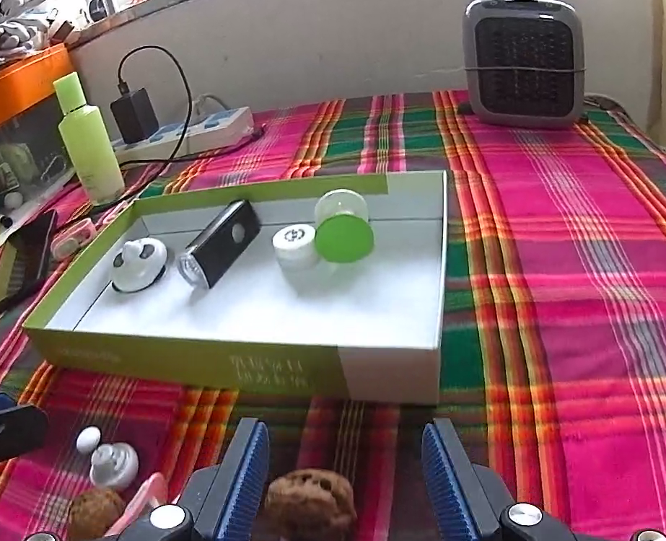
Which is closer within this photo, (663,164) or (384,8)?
(663,164)

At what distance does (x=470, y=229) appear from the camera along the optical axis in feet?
0.897

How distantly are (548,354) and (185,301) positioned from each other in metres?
0.209

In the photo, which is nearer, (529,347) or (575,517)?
(575,517)

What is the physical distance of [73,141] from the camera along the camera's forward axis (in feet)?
1.337

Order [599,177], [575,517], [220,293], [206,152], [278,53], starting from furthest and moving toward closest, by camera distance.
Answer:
1. [278,53]
2. [206,152]
3. [599,177]
4. [220,293]
5. [575,517]

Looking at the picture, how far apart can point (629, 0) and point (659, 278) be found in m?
0.547

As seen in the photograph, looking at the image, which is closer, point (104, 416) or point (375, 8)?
point (104, 416)

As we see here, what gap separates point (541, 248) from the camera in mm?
246

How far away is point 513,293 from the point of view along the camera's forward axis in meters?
0.219

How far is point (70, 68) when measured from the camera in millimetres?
595

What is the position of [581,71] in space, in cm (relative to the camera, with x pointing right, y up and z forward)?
(23.3, 19.7, 34.5)

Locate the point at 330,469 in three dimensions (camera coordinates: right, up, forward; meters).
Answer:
(-0.001, -0.077, 0.162)

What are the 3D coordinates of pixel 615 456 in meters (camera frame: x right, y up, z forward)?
(0.111, -0.070, 0.136)

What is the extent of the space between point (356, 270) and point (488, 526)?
19.5 centimetres

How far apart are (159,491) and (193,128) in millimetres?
464

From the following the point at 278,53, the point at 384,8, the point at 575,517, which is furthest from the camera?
the point at 278,53

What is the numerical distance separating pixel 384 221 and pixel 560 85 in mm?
241

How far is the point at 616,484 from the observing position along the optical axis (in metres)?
0.127

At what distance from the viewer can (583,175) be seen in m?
0.312

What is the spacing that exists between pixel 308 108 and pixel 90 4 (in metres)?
0.468

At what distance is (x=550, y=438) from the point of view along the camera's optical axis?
15.1 centimetres

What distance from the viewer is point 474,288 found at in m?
0.228
